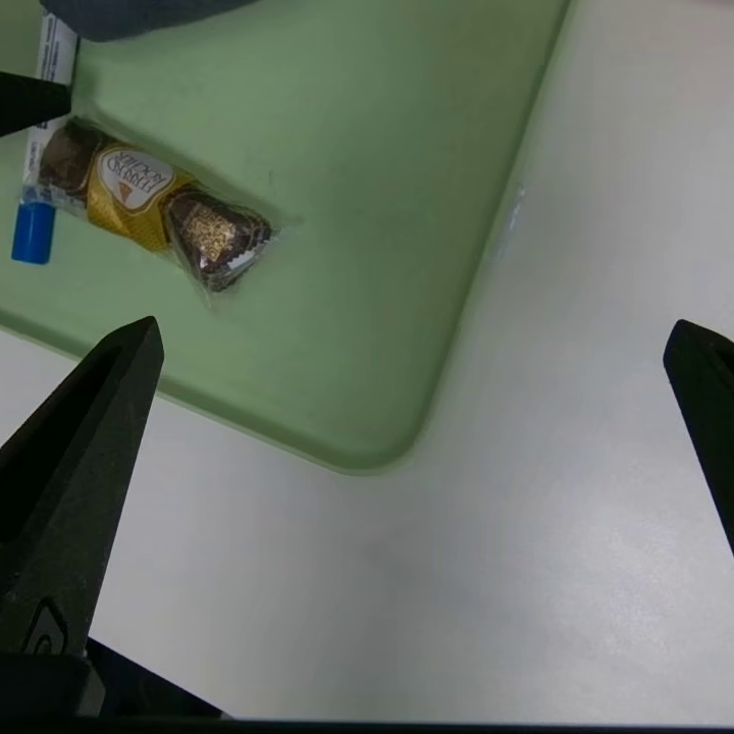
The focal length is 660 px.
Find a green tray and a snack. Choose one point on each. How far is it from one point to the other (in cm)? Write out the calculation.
Green tray: pixel (346, 103), depth ~ 29.6 cm
Snack: pixel (106, 181), depth ~ 29.2 cm
Offset in the image plane ~ 11.2 cm
Depth offset = 29.6 - 29.2 = 0.4 cm
Distance = sqrt(offset in the image plane**2 + depth offset**2) = sqrt(11.2**2 + 0.4**2) = 11.2 cm
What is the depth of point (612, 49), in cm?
26.6
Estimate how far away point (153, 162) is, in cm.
29.2
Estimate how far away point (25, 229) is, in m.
0.33
